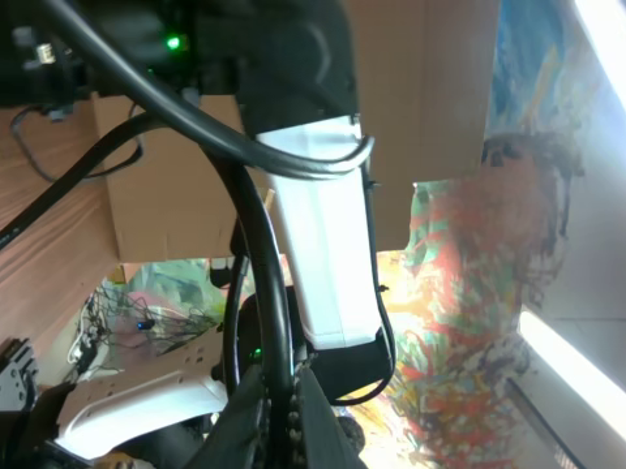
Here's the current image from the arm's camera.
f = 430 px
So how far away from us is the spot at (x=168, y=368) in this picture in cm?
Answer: approximately 37.8 cm
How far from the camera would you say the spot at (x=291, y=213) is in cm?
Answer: approximately 24.1 cm
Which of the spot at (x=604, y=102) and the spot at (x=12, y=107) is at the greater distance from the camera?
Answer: the spot at (x=604, y=102)
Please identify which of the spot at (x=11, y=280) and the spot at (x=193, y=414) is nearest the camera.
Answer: the spot at (x=193, y=414)
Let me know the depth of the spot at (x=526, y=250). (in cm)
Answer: approximately 264.2 cm
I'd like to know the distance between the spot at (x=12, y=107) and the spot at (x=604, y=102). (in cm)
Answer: approximately 277.1 cm
